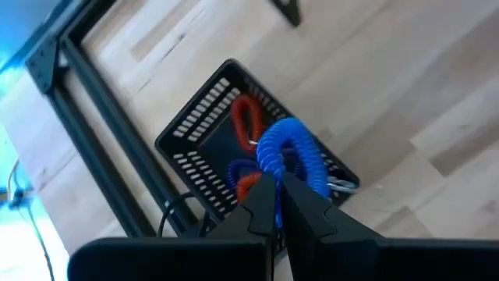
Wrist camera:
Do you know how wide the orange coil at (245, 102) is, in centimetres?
3.0 cm

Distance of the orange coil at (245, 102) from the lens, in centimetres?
26.8 cm

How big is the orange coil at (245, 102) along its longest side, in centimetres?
6.1 cm

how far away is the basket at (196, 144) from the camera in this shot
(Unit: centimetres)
28.4 cm

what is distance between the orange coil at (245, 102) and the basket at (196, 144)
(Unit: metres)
0.072 m

